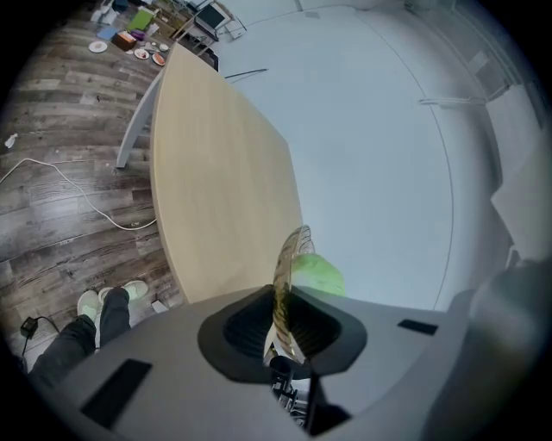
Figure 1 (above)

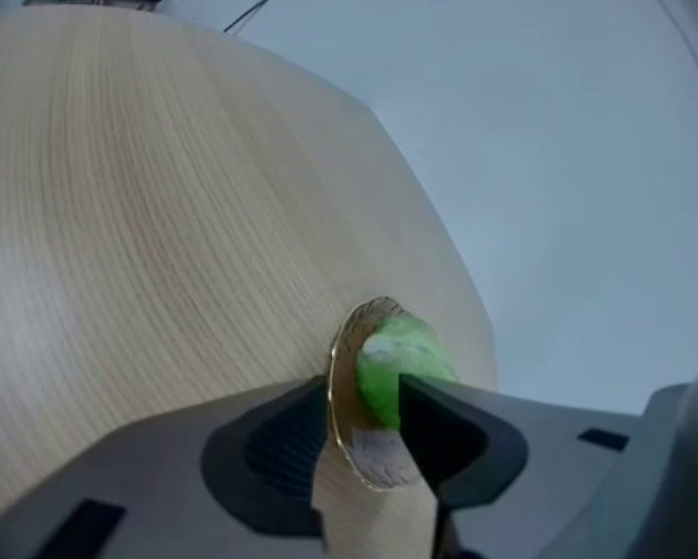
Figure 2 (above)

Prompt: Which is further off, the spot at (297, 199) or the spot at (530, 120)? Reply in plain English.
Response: Farther: the spot at (530, 120)

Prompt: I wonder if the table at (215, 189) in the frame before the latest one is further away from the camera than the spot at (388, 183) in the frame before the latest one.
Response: no

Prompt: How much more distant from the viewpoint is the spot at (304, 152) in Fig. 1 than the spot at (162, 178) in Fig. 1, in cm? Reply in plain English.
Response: About 77.7 cm.

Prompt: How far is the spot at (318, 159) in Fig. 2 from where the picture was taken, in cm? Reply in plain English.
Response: 24.9 cm, roughly.

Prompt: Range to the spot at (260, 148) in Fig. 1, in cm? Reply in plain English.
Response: The spot at (260, 148) in Fig. 1 sits about 51.0 cm away.

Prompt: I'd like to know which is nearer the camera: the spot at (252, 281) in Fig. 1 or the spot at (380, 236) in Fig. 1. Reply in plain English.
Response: the spot at (252, 281) in Fig. 1

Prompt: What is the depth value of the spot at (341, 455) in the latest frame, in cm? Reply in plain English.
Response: Roughly 13.2 cm.

